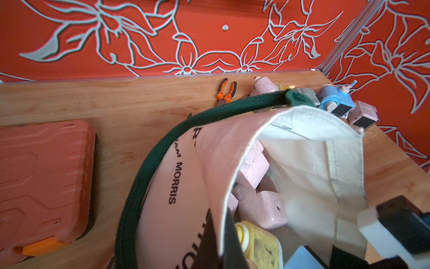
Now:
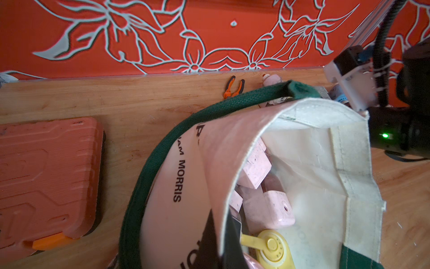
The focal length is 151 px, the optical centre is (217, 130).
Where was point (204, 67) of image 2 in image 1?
[197, 69]
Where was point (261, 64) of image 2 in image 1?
[252, 67]
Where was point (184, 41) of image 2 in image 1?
[176, 43]
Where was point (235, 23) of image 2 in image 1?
[227, 27]
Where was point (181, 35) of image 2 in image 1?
[174, 38]
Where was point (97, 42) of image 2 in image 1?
[88, 44]
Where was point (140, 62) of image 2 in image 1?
[132, 65]
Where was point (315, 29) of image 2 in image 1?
[303, 33]
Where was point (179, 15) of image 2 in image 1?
[172, 19]
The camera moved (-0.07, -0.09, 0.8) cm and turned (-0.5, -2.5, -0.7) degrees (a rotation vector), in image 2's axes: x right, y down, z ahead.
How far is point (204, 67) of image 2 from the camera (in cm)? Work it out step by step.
Match in image 1: (197, 69)
Lens distortion: small
Corrected for the turn = (197, 69) rotated by (0.5, 2.5, 0.7) degrees = (204, 68)
Parallax in y = 68 - 67 = 1 px, too small to triangulate
Depth by eye: about 52.1 cm
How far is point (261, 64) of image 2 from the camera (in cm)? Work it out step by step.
Match in image 1: (252, 67)
Lens distortion: small, but non-square pixels can throw off triangulation
Depth by eye: about 58.8 cm
